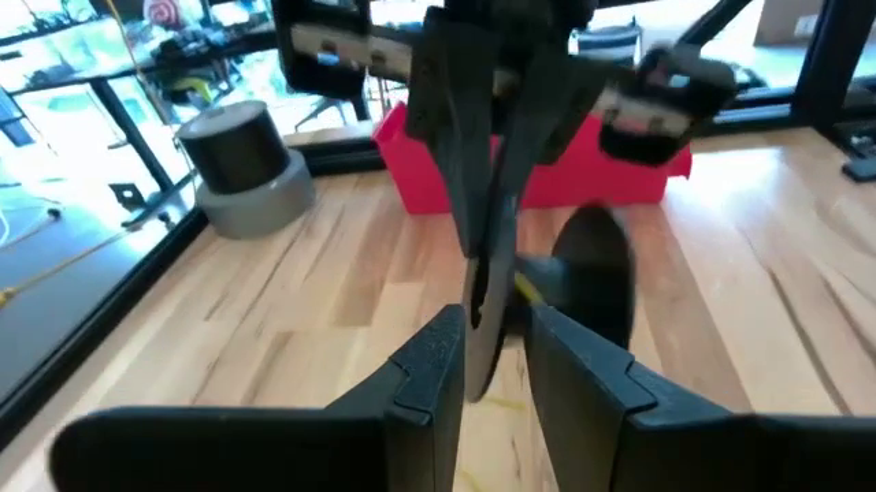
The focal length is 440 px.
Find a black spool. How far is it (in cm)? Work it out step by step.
Position in the image: (233, 142)
Edge pixels: (195, 165), (276, 128)
Size in pixels = √((276 - 195)² + (165 - 128)²) = 89 px
Real size ≈ 9.8 cm
Distance from the camera = focal length · real size / size in pixels = 440 · 9.8 / 89 = 48.4 cm
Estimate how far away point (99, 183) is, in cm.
288.2
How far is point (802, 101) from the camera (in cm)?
48.7
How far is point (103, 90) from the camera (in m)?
2.254
